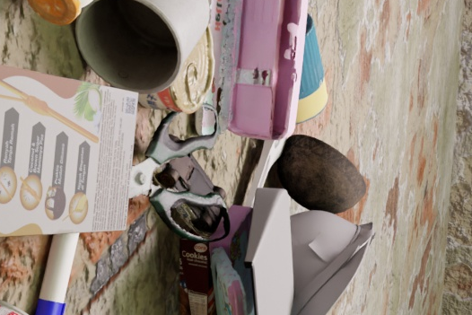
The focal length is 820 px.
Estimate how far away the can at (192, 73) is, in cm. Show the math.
Endpoints: (140, 104), (210, 36)
True size ≈ 8.4 cm
Size in pixels = √((210 − 140)² + (104 − 36)²) = 98 px
Distance = focal length × true size / size in pixels = 820 × 8.4 / 98 = 70.3 cm
